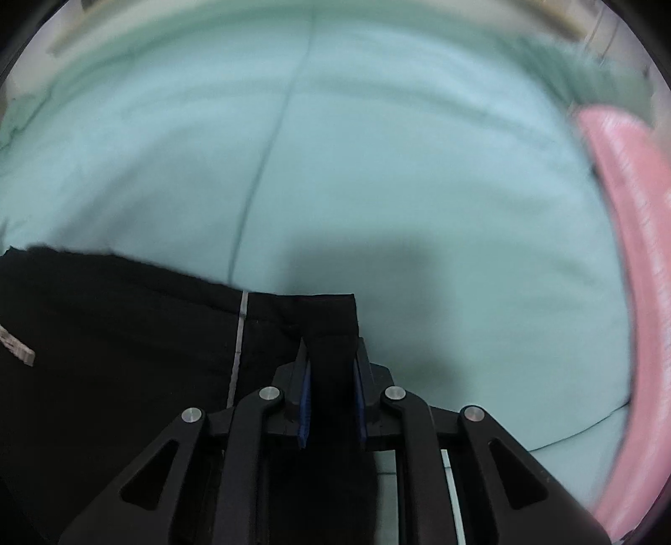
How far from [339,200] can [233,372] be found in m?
0.128

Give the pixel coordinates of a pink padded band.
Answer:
(638, 251)

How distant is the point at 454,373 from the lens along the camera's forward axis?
13.7 cm

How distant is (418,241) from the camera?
0.537 feet

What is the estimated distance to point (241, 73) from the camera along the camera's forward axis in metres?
0.225

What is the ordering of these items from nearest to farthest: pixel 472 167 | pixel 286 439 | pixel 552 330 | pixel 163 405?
pixel 286 439 < pixel 163 405 < pixel 552 330 < pixel 472 167

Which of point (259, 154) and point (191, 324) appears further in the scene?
point (259, 154)

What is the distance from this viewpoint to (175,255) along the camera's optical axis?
0.153m

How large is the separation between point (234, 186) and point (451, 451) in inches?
7.90

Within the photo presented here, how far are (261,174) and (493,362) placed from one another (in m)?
0.211

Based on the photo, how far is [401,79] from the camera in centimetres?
22.3

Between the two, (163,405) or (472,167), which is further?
(472,167)

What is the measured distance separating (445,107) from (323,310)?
0.815ft

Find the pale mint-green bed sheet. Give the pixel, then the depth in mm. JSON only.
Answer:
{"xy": [378, 167], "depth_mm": 182}

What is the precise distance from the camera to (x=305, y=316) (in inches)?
4.80

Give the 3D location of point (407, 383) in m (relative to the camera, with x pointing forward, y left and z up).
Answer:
(0.135, -0.041, -0.060)

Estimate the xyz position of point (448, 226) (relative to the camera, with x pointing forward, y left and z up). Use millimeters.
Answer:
(168, -80, 37)

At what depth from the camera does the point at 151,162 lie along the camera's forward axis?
0.178m

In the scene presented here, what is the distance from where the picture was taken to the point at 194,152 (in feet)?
0.601
